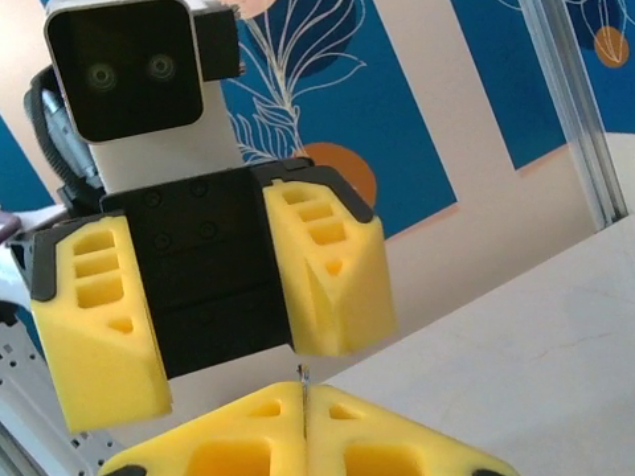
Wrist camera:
The surface at <144, 73> is at a depth of 16 centimeters.
Between the surface at <577, 160> and the surface at <98, 398>, the one closer to the camera is the surface at <98, 398>.
From the surface at <144, 73> to the surface at <16, 282> it is 24 centimeters.
Along the camera's viewing axis, the surface at <328, 403> is 8 centimeters out.
The depth of the surface at <16, 282> is 33 centimeters.
The actual distance between the surface at <110, 176> and the surface at <328, 403> is close to 12 centimeters.
The 3D distance between the surface at <577, 160> and the surface at <98, 398> comes to 90 centimeters.
